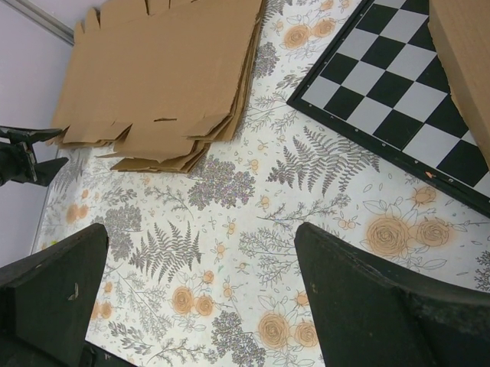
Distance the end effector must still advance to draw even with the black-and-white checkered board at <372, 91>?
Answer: 24.7cm
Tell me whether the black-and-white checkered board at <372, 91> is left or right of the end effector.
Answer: right
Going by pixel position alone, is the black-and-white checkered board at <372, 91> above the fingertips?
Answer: yes
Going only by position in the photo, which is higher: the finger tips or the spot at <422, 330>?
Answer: the finger tips
